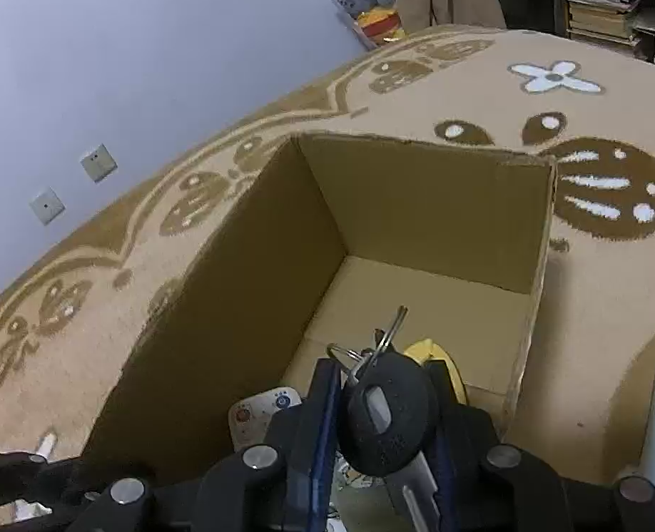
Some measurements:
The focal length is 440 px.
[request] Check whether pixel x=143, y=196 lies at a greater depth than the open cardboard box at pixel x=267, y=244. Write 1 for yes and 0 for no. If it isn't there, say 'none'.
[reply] 1
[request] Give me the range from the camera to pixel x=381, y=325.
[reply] about 0.265 m
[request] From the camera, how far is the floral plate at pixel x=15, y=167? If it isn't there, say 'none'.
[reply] none
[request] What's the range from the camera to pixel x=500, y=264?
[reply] about 0.237 m
